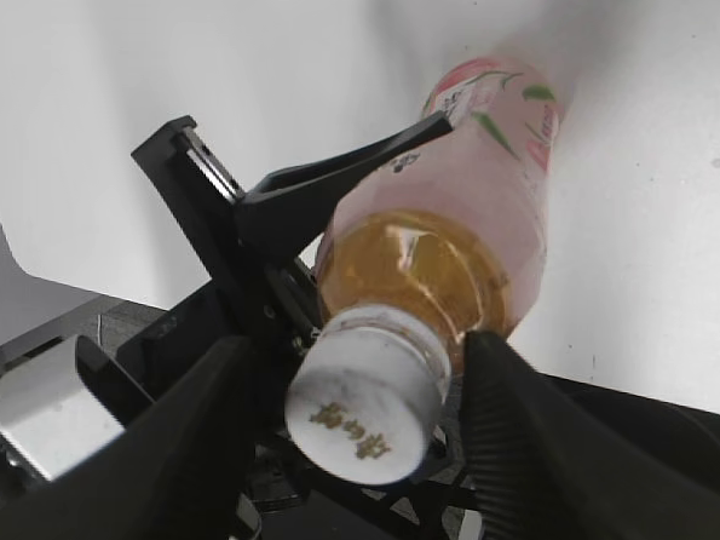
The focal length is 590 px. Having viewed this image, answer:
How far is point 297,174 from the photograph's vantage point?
0.662ft

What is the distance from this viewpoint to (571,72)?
26.9cm

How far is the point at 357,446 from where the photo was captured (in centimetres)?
11.0

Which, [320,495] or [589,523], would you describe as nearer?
[589,523]

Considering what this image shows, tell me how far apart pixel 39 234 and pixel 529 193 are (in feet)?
1.946

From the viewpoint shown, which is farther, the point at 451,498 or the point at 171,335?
the point at 451,498

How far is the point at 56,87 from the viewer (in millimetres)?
492

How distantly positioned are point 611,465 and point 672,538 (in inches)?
0.62

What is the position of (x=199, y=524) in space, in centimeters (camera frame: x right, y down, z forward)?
(-2.3, 3.6, 8.5)

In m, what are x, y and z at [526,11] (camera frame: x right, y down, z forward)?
(0.076, -0.118, 0.269)

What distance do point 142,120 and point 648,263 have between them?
360 millimetres

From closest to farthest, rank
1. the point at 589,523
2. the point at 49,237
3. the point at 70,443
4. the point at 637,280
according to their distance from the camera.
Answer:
the point at 589,523 → the point at 70,443 → the point at 637,280 → the point at 49,237

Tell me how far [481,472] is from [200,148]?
0.144 metres

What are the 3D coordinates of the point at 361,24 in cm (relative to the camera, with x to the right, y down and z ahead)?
(0.1, -13.1, 31.5)

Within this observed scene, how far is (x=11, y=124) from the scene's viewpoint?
1.825 feet

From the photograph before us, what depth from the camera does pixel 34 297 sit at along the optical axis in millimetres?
749

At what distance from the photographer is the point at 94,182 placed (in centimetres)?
52.0

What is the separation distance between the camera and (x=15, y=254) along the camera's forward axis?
66.8cm

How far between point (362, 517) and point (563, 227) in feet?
0.973

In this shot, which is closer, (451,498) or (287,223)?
(287,223)

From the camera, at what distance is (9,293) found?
28.51 inches

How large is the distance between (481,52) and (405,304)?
201 mm

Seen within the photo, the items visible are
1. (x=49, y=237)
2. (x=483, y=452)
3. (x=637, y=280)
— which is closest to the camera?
(x=483, y=452)
